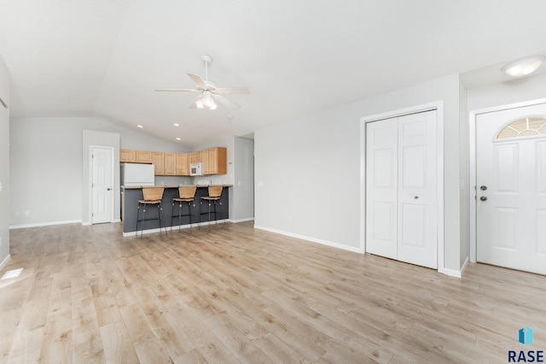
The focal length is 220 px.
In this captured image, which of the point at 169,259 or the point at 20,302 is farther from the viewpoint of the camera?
the point at 169,259

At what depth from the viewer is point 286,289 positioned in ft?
7.91

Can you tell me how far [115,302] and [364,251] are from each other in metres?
3.42

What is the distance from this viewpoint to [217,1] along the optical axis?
2168 mm

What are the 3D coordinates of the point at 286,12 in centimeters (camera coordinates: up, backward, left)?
(172, -219, -13)

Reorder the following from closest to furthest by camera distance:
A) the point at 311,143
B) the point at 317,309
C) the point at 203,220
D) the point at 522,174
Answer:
the point at 317,309 → the point at 522,174 → the point at 311,143 → the point at 203,220

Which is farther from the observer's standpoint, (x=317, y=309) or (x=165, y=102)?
(x=165, y=102)

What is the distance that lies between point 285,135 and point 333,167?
4.85 ft

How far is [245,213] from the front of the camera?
22.0ft

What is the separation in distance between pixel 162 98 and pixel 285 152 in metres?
2.98

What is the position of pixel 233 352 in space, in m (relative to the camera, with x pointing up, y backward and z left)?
(-1.20, -1.51, 0.28)

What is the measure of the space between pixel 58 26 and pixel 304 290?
167 inches

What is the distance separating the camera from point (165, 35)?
2.83m

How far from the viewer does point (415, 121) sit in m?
3.09

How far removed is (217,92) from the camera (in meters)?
2.89

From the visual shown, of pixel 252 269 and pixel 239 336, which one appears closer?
pixel 239 336

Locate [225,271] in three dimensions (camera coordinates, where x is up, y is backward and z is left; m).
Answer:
(-1.21, -2.91, 0.64)

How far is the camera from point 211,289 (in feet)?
7.97

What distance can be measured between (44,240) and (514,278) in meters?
7.98

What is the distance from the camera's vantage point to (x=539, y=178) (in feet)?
9.03

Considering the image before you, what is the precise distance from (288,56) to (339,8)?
0.87 meters

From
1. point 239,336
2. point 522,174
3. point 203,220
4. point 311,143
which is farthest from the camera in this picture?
point 203,220

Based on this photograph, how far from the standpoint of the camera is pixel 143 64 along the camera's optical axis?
3572 mm
